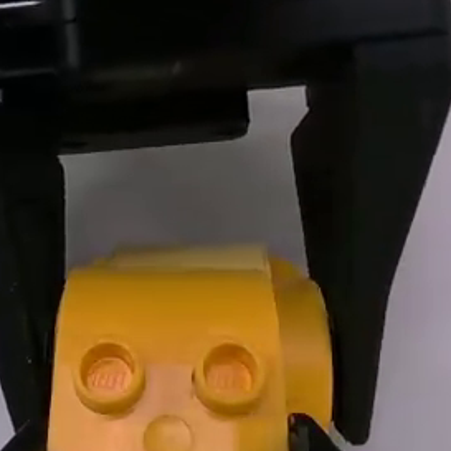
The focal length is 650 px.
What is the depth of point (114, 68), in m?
0.107
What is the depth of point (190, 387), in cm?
8.7
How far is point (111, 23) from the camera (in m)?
0.107
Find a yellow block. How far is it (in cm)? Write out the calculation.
Pixel: (187, 352)
Edge pixels: (51, 418), (286, 438)
Size in the image = √((286 - 51)² + (438 - 418)²) = 236 px
Real size ≈ 3.1 cm
Depth = focal length × real size / size in the image = 650 × 3.1 / 236 = 8.5 cm
